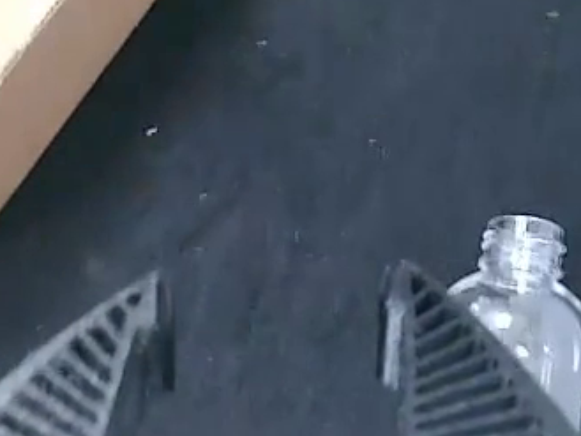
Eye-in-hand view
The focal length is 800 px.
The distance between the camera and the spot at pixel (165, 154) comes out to 244 millimeters.
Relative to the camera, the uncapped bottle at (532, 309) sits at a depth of 205 millimeters.
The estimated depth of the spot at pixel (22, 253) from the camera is 234 millimeters.
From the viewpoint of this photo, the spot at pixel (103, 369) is 108 millimeters away.
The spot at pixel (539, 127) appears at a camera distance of 247 millimeters.
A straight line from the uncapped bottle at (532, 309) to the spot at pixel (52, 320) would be 131 millimeters long.
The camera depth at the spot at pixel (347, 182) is 242 millimeters.
